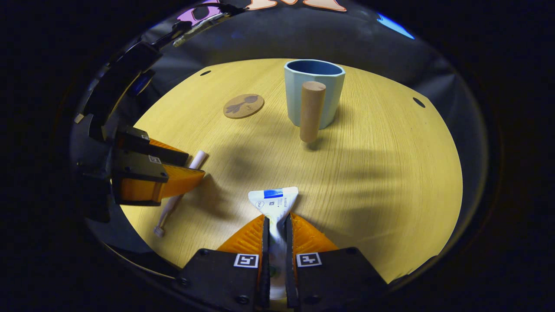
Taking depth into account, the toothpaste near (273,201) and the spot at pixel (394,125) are 27.8 cm apart.
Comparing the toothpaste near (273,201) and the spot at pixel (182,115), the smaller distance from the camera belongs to the toothpaste near (273,201).
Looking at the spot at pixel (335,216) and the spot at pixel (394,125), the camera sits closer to the spot at pixel (335,216).
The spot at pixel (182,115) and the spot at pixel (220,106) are 12.3 cm apart.
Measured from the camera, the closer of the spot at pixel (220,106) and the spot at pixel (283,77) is the spot at pixel (220,106).
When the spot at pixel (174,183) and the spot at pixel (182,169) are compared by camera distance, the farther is the spot at pixel (182,169).
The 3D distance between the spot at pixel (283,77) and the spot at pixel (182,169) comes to 35.0 cm.
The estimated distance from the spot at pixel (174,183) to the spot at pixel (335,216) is 18.4 cm.
